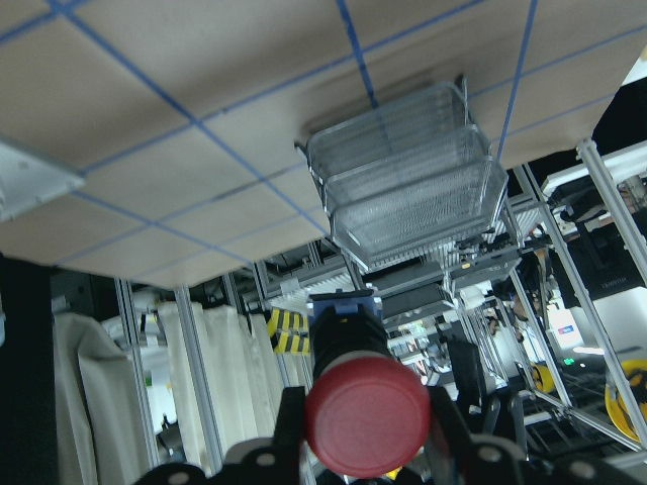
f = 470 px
viewer distance to the point at (418, 64): 665 mm
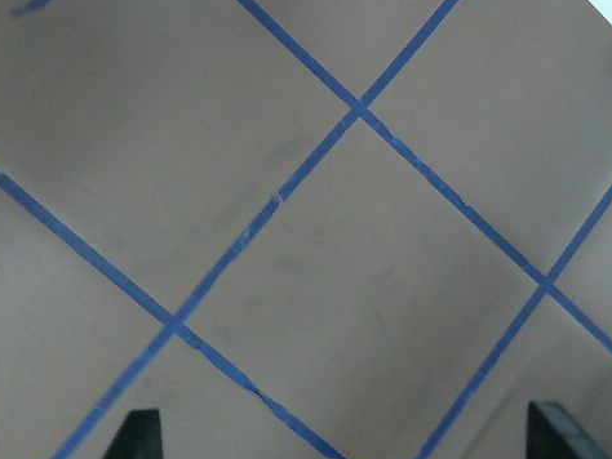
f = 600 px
viewer distance to the point at (319, 297): 504 mm
